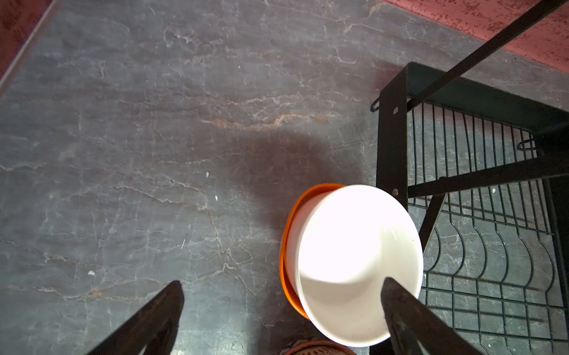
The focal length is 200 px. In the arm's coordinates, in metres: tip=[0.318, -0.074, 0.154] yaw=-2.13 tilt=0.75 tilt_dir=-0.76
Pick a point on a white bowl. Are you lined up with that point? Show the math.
White bowl: at (354, 261)
Spot straight below the gripper: (260, 256)
Offset right in the picture ≈ 0.080 m
Offset up in the picture ≈ 0.002 m
Picture right, in the arm's axes = (cos(yaw), sin(yaw)) = (cos(-2.13), sin(-2.13)) = (-0.531, -0.848)
Picture up, in the arm's axes = (-sin(yaw), cos(yaw)) = (0.848, -0.531)
Move = offset right × picture right + offset up × picture up = 0.080 × (-0.531, -0.848) + 0.002 × (0.848, -0.531) = (-0.041, -0.069) m
Target = tip + move = (0.318, -0.074) + (-0.041, -0.069) = (0.277, -0.143) m
Distance to move = √((-0.041)² + (-0.069)²) = 0.080 m
Lined up (within 0.02 m)? 0.080 ≥ 0.02, so no
